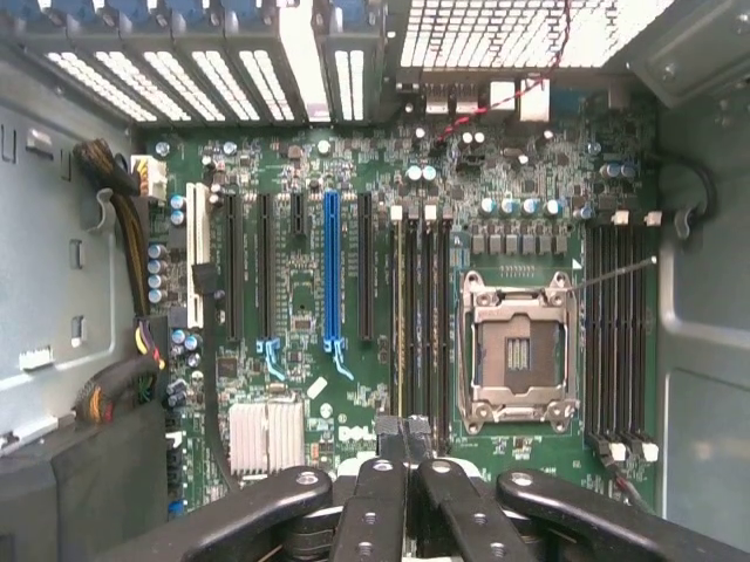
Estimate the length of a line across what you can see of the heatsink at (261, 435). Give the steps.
Actual span ≈ 4.6 cm
Edges: (229, 438), (303, 433)
Apparent span = √((303 - 229)² + (438 - 433)²) = 74 px
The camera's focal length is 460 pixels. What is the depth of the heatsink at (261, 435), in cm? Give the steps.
Depth = focal length · actual span / apparent span = 460 · 4.6 / 74 = 28.6 cm
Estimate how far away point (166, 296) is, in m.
0.292
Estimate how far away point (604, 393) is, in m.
0.296
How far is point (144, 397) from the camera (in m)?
0.267
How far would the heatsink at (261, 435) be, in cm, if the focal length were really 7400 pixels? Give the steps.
Depth = focal length · actual span / apparent span = 7400 · 4.6 / 74 = 460.0 cm
